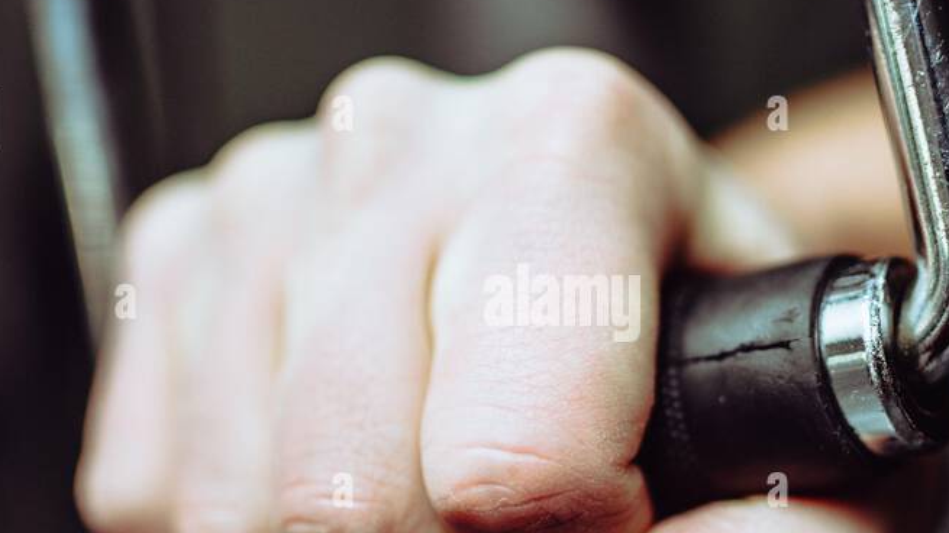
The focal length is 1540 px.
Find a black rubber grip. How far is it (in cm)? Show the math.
Location: (748, 391)
Endpoints: (743, 494), (749, 274)
Size in pixels = sqrt((749 - 743)**2 + (494 - 274)**2) = 220 px
Physical size ~ 2.7 cm
Depth = focal length * physical size / size in pixels = 1540 * 2.7 / 220 = 18.9 cm
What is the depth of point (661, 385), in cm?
19.5
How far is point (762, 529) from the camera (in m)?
0.199
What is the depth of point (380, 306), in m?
0.216
